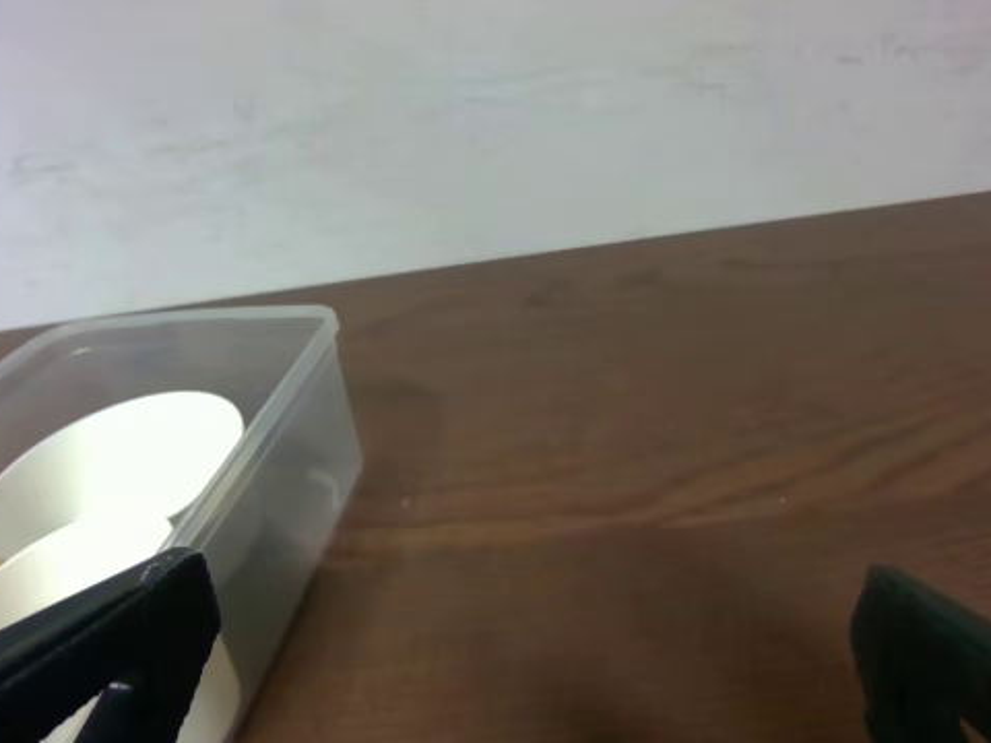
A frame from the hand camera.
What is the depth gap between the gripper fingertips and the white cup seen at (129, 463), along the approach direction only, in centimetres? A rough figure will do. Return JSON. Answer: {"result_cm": 22}
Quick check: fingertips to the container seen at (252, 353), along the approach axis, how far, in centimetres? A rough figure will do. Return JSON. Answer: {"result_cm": 25}
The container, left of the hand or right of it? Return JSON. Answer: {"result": "left"}
